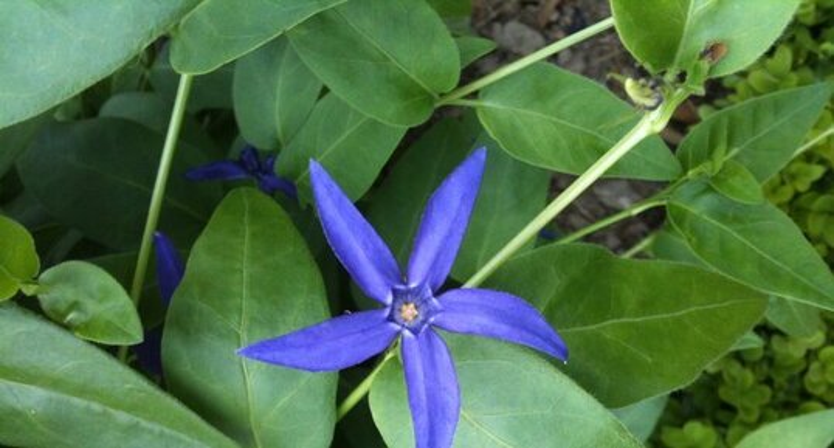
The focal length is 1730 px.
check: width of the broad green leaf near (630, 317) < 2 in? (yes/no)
Yes
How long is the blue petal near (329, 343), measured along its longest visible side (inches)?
That's around 1.3 in.
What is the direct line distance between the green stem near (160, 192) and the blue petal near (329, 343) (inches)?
Best guess: 3.2 in.
